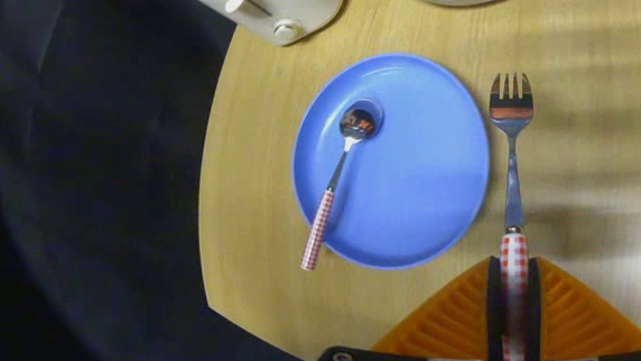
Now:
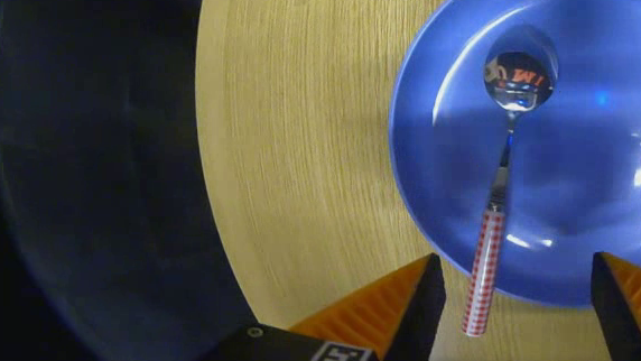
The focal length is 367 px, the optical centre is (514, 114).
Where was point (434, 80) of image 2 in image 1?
[323, 124]
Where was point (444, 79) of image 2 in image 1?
[329, 124]
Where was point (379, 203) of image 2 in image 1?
[290, 197]
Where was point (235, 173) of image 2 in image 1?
[220, 174]
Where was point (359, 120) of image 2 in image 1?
[290, 146]
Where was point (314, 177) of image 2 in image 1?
[262, 179]
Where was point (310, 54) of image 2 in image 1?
[275, 105]
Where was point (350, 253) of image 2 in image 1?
[270, 231]
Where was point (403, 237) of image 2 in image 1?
[299, 220]
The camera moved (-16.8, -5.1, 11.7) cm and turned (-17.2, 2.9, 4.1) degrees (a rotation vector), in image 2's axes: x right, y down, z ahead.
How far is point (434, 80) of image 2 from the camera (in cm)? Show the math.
In image 1: (323, 124)
Lens distortion: too large to triangulate
Estimated depth: about 20.2 cm
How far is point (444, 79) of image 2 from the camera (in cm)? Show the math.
In image 1: (329, 124)
Lens distortion: too large to triangulate
Estimated depth: about 20.5 cm
